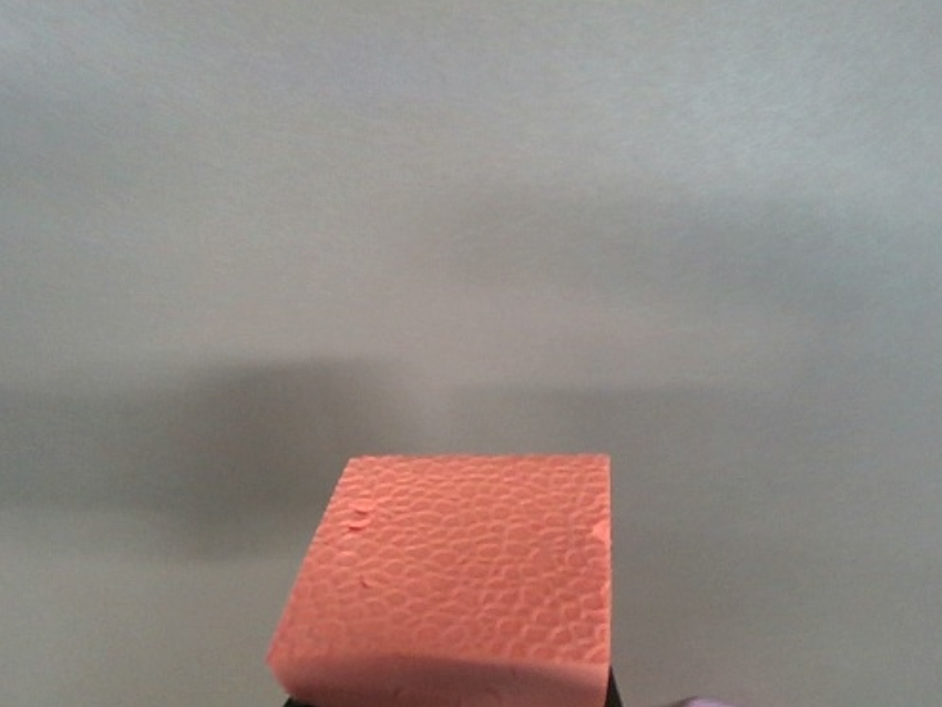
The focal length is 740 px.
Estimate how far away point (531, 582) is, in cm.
13.9
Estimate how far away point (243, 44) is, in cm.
22.0
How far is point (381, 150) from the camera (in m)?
0.24
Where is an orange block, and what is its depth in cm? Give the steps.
Location: (444, 630)
Endpoints: (268, 656), (609, 656)
Size in the image = 609 − 268 = 341 px
Real size ≈ 5.9 cm
Depth = focal length × real size / size in the image = 740 × 5.9 / 341 = 12.8 cm
